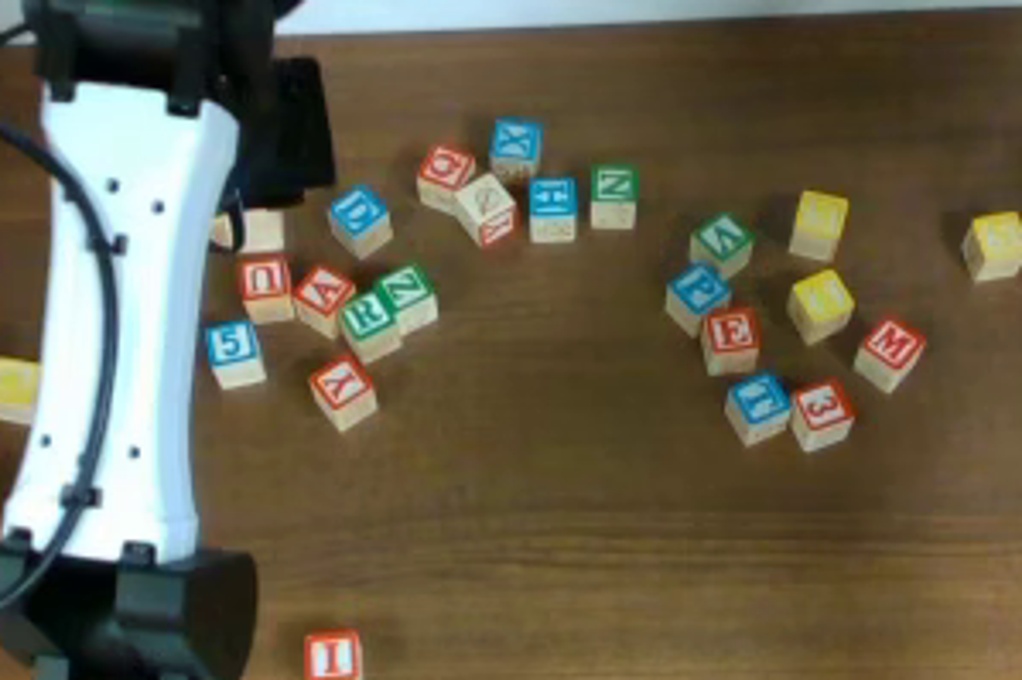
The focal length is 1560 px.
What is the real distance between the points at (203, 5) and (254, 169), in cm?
16.7
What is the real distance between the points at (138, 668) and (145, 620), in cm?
7.6
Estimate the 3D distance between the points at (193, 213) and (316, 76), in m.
0.196
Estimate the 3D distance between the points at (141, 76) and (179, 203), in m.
0.048
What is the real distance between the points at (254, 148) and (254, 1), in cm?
11.7
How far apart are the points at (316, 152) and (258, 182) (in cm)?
3.2
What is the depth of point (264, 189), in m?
0.761
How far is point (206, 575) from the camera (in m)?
0.611
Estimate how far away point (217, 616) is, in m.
0.633
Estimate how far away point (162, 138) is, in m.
0.582
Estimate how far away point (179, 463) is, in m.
0.614
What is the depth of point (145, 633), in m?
0.602
